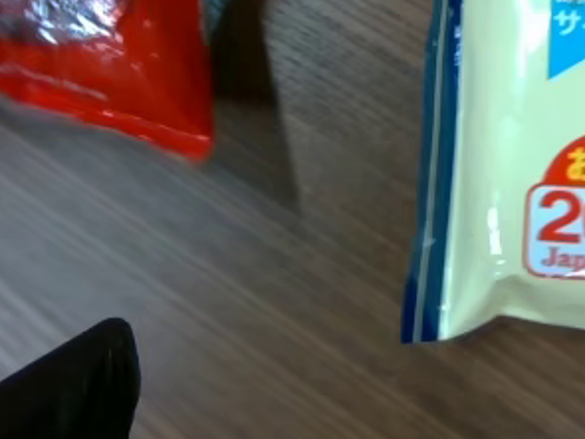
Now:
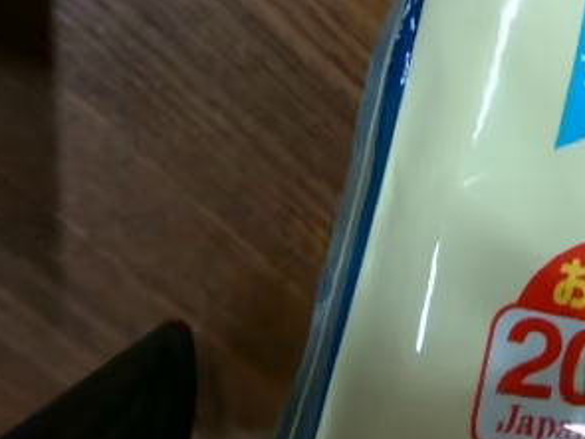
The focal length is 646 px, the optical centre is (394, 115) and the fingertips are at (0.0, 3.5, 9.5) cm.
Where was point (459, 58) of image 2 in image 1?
[479, 40]
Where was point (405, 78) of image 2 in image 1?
[458, 62]
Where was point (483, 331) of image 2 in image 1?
[520, 203]
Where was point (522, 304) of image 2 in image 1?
[545, 183]
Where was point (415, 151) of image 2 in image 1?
[468, 103]
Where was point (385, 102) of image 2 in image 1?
[444, 77]
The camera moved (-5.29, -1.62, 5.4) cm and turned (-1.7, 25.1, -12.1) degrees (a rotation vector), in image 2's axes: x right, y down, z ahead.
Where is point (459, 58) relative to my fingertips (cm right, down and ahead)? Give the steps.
Same point in image 1: (479, 40)
Lens distortion: small
With the camera's turn undone = (479, 40) rotated by (1.7, -25.1, 12.1) degrees = (208, 7)
Shift in x = 208 − 459 = -251 px
Pixels from centre = 208 − 394 = -186 px
Depth = (focal length × move right − pixels from centre × move ahead) ÷ shift = (646 × (-5.29) − (-186) × 5.4) ÷ (-251) = (-3417.34 − (-1004.4)) ÷ (-251) = -2412.94 ÷ (-251) = 9.6 cm
Right of the camera = (x − centre x) × depth ÷ focal length = (459 − 394) × 9.6 ÷ 646 = 1.0 cm
Down from the camera = (y − centre y) × depth ÷ focal length = (58 − 115) × 9.6 ÷ 646 = -0.8 cm
Offset = (right, down, depth) − fingertips = (1.0, -0.8, 9.6) − (0.0, 3.5, 9.5) = (1.0, -4.3, 0.1) cm
Between the fingers? no
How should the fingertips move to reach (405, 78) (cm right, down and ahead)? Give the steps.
Same point in image 1: (458, 62)
Lens distortion: small
With the camera's turn undone = (458, 62) rotated by (1.7, -25.1, 12.1) degrees = (181, 23)
Shift in x = 181 − 405 = -224 px
Pixels from centre = 181 − 394 = -213 px
Depth = (focal length × move right − pixels from centre × move ahead) ÷ shift = (646 × (-5.29) − (-213) × 5.4) ÷ (-224) = (-3417.34 − (-1150.2)) ÷ (-224) = -2267.14 ÷ (-224) = 10.1 cm
Right of the camera = (x − centre x) × depth ÷ focal length = (405 − 394) × 10.1 ÷ 646 = 0.2 cm
Down from the camera = (y − centre y) × depth ÷ focal length = (78 − 115) × 10.1 ÷ 646 = -0.6 cm
Offset = (right, down, depth) − fingertips = (0.2, -0.6, 10.1) − (0.0, 3.5, 9.5) = (0.2, -4.1, 0.6) cm
Between the fingers? no
